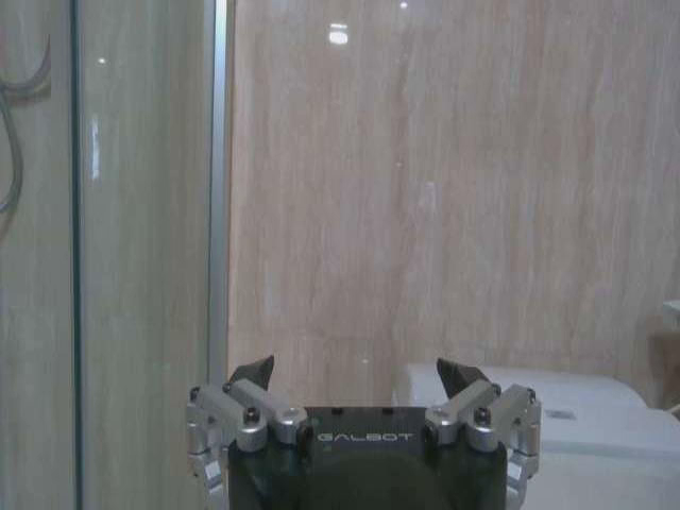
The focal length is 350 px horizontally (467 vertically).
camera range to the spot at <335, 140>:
733 mm
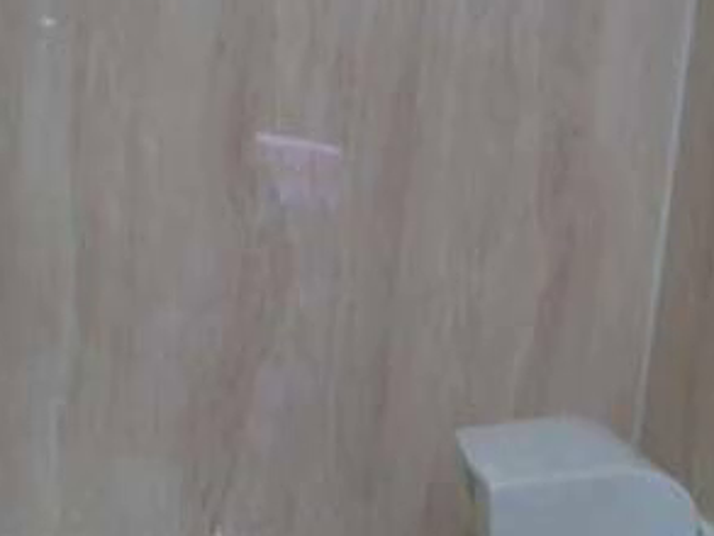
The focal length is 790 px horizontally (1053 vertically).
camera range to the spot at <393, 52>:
523 mm
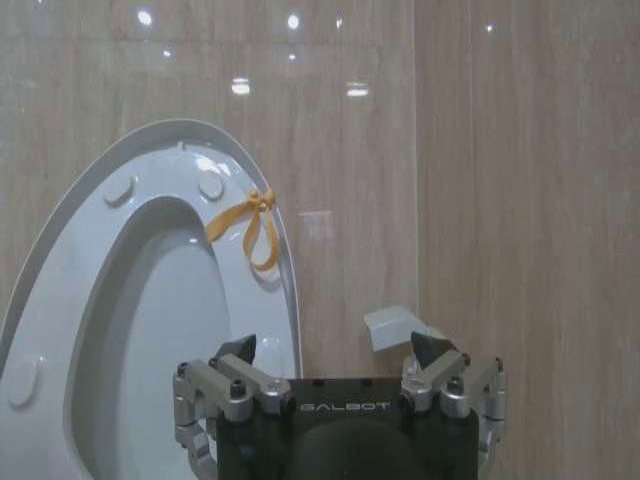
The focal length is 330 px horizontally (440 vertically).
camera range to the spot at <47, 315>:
403 mm
